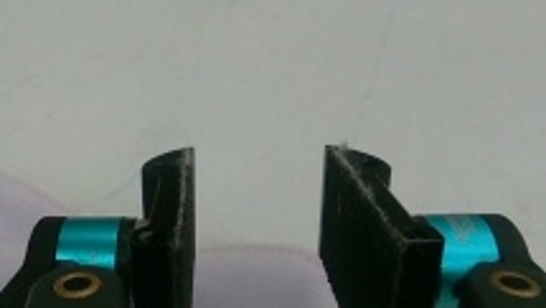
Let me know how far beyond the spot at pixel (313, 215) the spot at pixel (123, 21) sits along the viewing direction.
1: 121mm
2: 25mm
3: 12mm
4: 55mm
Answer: 4
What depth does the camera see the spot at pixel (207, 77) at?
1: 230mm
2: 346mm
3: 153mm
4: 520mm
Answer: 1
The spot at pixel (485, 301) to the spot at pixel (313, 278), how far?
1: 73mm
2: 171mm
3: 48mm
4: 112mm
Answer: 4
